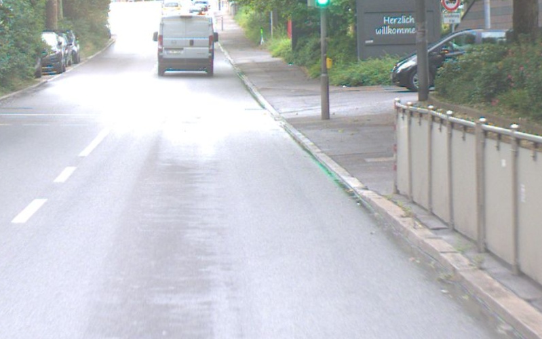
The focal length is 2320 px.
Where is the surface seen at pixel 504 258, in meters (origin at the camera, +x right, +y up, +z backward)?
(1.59, -0.60, -15.92)

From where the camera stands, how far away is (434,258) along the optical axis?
1833 cm

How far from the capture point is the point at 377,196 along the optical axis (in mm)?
23899

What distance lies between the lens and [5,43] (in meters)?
59.9

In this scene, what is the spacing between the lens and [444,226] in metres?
18.6

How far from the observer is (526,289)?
13.9 meters

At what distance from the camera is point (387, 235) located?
18.9 metres

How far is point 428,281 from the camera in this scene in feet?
49.4

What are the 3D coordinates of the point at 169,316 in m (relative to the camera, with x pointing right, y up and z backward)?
(-0.58, -0.83, -13.22)

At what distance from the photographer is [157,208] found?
21.8m

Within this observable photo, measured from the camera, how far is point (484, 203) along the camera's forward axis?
682 inches
